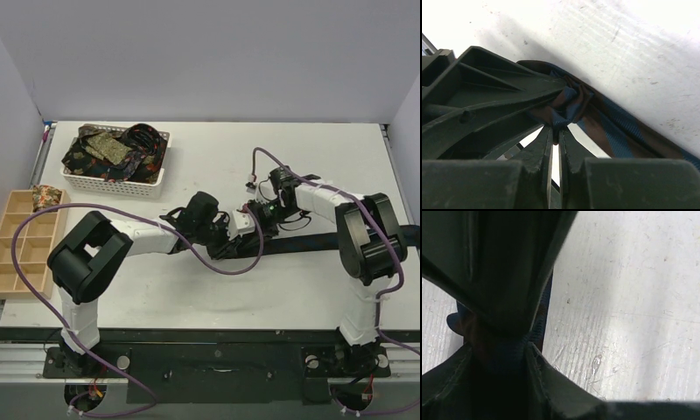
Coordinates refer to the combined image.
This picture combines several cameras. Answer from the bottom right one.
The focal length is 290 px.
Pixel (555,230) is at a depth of 70 mm.
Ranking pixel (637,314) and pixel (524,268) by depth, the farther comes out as pixel (637,314).
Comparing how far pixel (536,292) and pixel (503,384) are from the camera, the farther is pixel (503,384).
